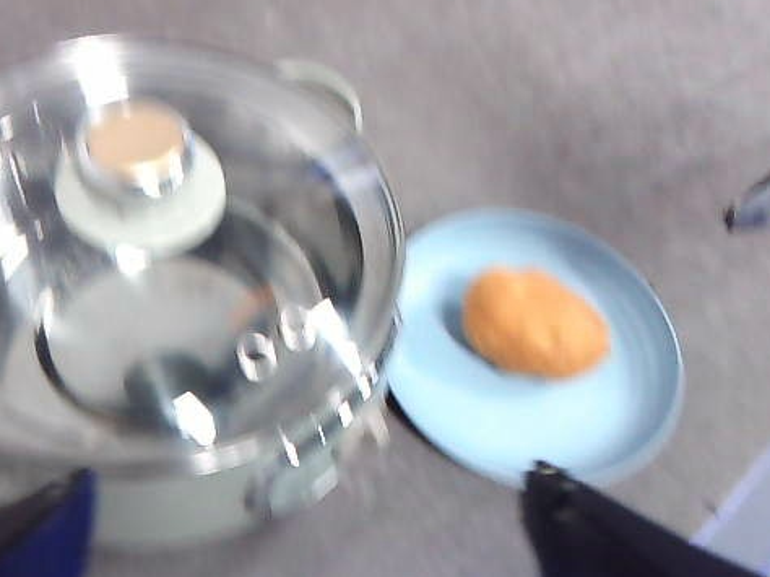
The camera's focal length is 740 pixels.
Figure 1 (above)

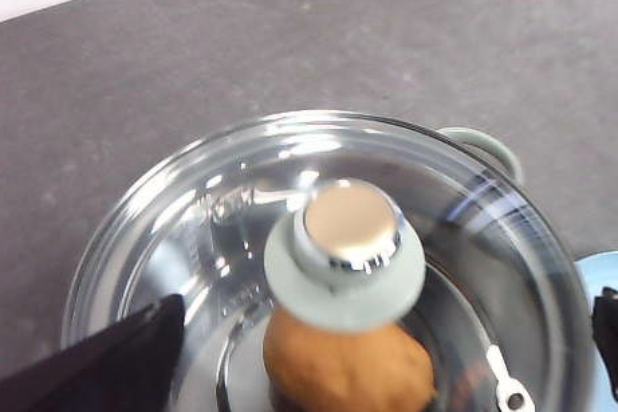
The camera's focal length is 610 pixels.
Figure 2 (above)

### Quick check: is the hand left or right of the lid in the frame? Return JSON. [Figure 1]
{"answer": "right"}

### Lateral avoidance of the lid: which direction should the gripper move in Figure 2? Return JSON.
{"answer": "left"}

